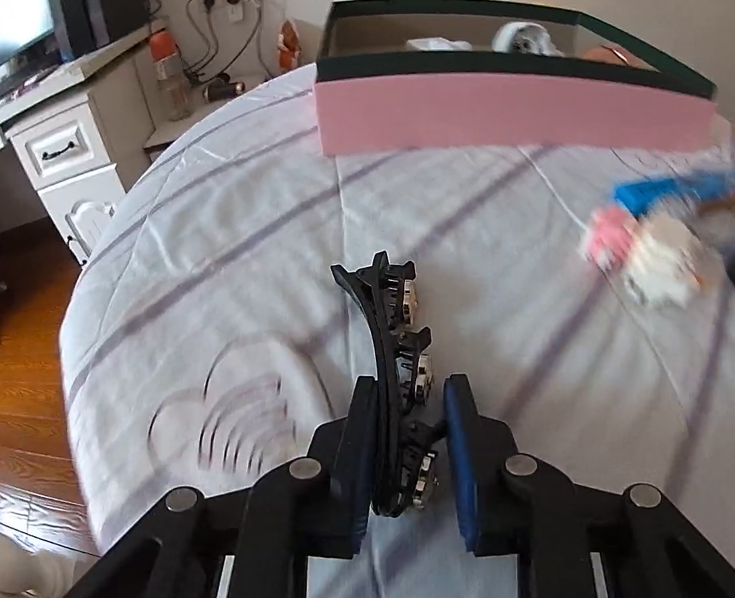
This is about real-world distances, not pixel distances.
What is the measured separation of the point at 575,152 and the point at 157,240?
0.794 feet

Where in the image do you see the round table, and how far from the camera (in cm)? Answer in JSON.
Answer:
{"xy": [258, 246], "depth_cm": 17.3}

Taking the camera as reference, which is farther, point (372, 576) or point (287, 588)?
point (372, 576)

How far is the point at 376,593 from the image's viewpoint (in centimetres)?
8.5

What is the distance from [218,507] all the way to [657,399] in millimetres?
132

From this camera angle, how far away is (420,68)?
7.51 inches

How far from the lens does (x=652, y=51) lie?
239mm

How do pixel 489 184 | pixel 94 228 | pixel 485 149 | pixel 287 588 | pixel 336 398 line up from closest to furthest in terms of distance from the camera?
pixel 287 588 → pixel 336 398 → pixel 489 184 → pixel 485 149 → pixel 94 228

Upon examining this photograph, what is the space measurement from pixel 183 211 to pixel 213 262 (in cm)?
5.0

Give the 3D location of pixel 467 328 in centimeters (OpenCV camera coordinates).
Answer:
(3.4, 1.0, 13.7)

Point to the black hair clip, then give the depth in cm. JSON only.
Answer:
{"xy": [394, 339], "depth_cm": 12.6}

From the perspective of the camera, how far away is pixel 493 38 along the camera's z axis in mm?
362

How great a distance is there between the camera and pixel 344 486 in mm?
74

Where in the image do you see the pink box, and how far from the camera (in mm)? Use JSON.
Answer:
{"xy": [514, 116], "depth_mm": 210}

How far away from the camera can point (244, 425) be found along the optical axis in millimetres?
119

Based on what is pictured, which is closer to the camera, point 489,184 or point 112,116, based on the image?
point 489,184

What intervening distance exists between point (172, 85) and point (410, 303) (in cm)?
111.6

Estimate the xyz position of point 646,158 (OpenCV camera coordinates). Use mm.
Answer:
(181, -91, 211)

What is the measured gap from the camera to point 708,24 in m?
0.963

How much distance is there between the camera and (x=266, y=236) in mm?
178
